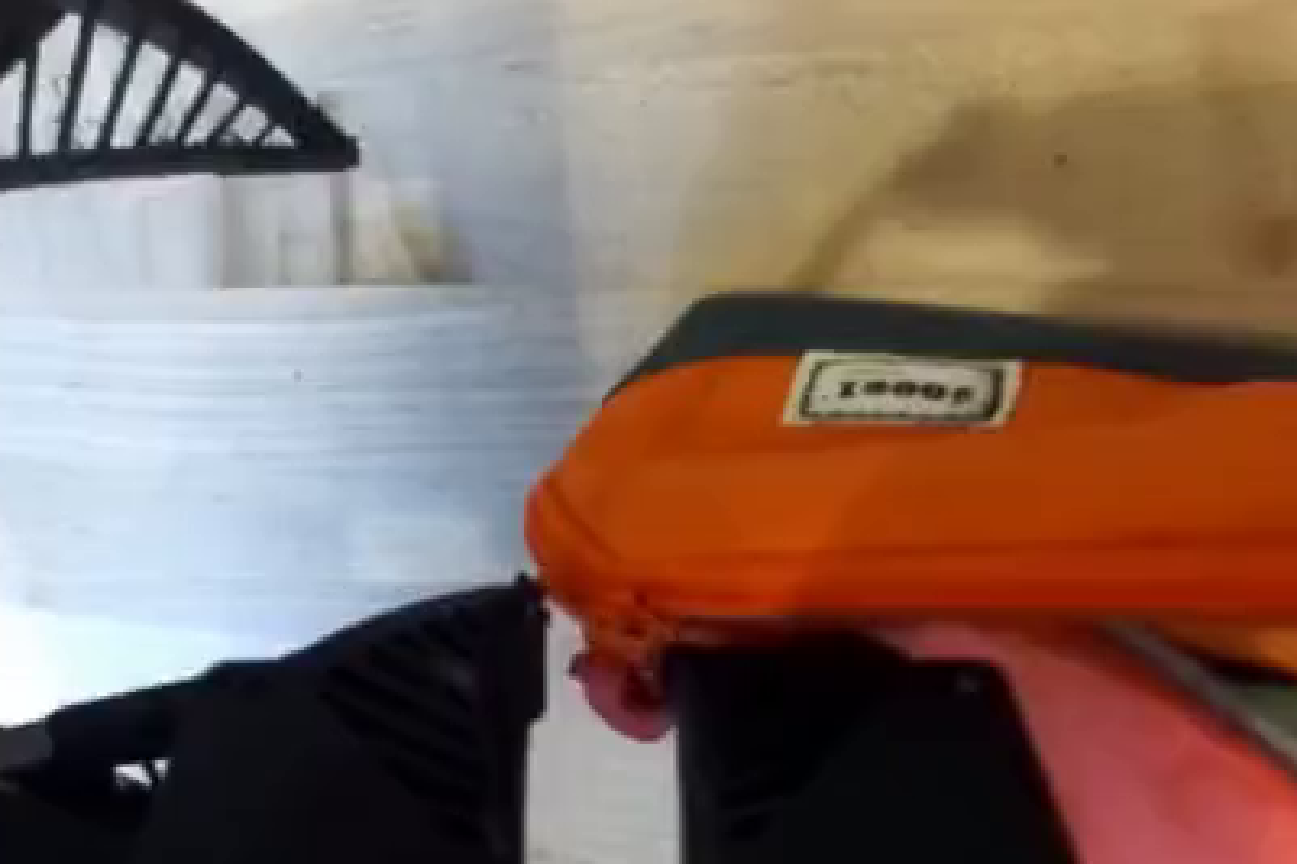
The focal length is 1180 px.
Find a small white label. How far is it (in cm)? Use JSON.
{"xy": [852, 389], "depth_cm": 21.2}
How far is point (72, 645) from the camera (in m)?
0.34
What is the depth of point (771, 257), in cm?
25.0
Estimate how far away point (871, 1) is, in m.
0.23
